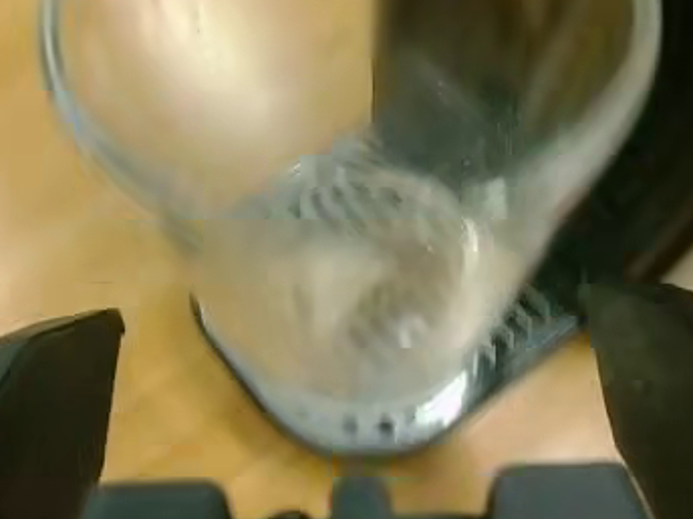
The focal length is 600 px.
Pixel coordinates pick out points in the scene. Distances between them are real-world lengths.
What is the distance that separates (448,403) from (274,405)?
40 millimetres

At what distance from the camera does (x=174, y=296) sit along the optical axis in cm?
17.7

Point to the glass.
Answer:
(355, 135)

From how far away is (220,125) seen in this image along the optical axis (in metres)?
0.212

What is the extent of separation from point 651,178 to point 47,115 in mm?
193

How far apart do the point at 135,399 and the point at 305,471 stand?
52mm

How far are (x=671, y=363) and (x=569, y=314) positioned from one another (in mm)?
57

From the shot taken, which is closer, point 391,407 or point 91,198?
point 391,407

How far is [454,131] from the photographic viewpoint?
14.1cm

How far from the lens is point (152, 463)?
0.152 metres

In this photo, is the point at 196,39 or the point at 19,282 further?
the point at 196,39

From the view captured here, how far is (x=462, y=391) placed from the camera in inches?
5.29

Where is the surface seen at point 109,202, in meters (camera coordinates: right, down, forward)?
(-0.076, -0.018, 0.196)

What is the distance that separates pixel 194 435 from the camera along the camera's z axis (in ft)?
0.509

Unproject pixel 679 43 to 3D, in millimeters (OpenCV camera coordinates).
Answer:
(46, -30, 89)

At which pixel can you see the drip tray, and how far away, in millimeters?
(373, 427), 130 millimeters

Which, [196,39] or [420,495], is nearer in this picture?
[420,495]

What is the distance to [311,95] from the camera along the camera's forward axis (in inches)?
8.59

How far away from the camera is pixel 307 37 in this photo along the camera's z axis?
9.18 inches
